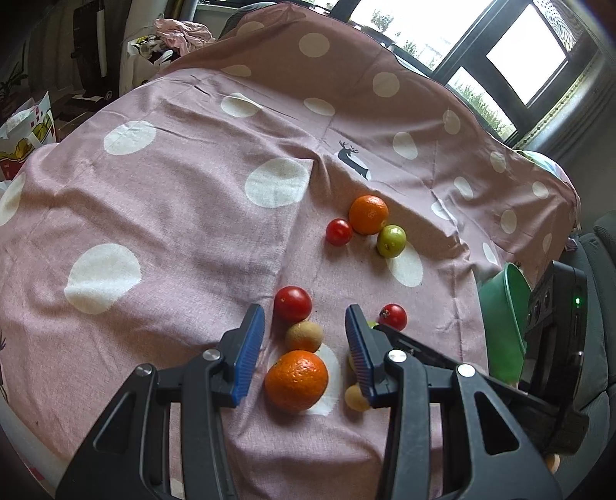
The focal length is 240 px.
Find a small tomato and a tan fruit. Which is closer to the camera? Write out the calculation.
Small tomato: pixel (339, 231), depth ≈ 22.8 cm
Tan fruit: pixel (303, 337), depth ≈ 15.5 cm
Compare the depths: 15.5 < 22.8
Closer to the camera: tan fruit
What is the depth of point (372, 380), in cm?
6.9
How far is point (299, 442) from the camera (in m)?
0.107
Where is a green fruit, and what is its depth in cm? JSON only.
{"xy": [391, 240], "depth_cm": 24.4}
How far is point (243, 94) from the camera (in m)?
0.317
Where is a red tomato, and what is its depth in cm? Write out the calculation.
Location: (292, 303)
Edges: (292, 285), (292, 324)
Size in the image = 324 − 285 = 39 px
Physical size ≈ 2.8 cm
Distance from the camera = focal length × physical size / size in the image = 240 × 2.8 / 39 = 17.2 cm
